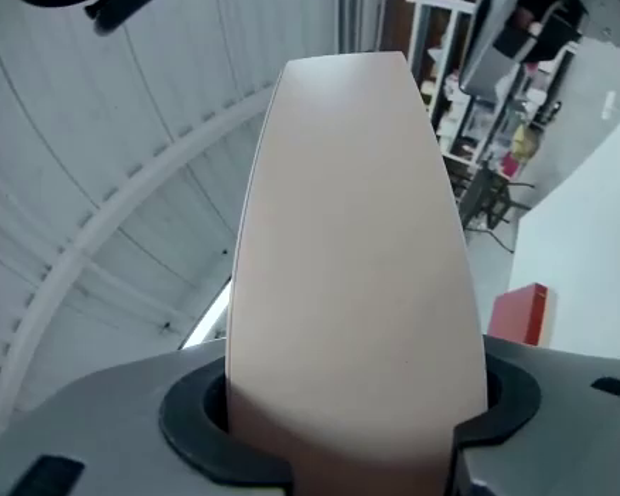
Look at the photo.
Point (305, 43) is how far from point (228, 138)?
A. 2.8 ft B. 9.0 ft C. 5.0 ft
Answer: C.
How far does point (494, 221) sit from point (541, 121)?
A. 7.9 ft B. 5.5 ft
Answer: B.
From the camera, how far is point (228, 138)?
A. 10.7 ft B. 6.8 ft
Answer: B.
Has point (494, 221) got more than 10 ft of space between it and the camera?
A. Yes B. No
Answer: B.
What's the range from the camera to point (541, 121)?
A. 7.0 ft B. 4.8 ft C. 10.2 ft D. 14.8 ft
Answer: B.
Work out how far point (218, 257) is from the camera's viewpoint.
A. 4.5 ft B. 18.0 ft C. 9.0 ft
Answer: C.
